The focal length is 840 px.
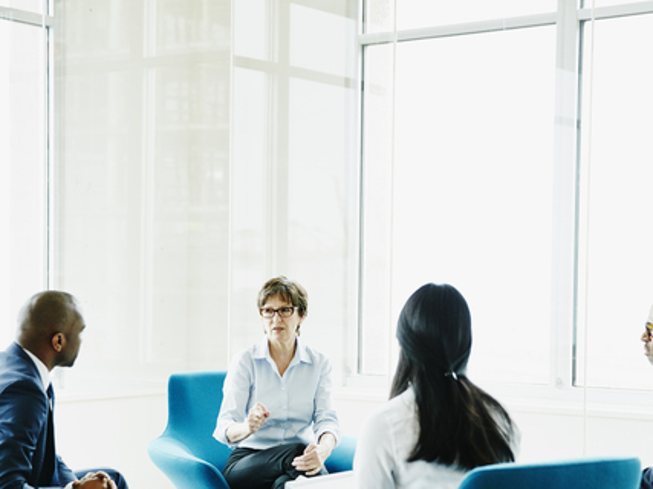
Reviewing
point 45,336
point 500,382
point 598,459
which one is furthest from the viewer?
point 500,382

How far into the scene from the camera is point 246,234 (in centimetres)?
493

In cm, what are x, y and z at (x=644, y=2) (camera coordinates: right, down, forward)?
(157, -120, 423)

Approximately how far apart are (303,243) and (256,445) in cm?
165

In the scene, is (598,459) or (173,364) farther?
(173,364)

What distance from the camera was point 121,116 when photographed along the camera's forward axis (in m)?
4.73

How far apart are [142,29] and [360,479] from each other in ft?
11.5

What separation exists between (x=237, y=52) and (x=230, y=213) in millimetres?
930

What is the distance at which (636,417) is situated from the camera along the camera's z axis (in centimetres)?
402

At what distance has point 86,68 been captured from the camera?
181 inches

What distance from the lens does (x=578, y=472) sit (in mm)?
1979

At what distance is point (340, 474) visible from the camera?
2.91 meters

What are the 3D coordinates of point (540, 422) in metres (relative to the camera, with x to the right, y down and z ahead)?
(1.06, 0.88, 4.23)

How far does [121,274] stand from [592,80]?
8.90ft

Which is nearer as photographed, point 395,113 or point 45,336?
point 45,336

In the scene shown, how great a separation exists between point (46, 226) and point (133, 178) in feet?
1.85

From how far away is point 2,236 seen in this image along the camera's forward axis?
4383 mm

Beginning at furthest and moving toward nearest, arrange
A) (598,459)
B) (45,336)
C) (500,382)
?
(500,382), (45,336), (598,459)

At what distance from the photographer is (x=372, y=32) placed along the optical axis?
4.88 m

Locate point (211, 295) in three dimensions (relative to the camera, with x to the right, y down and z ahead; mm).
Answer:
(-674, 301, 4934)

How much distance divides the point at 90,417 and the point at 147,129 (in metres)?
1.65

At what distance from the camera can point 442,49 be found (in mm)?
4663

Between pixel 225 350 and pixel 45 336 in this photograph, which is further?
pixel 225 350
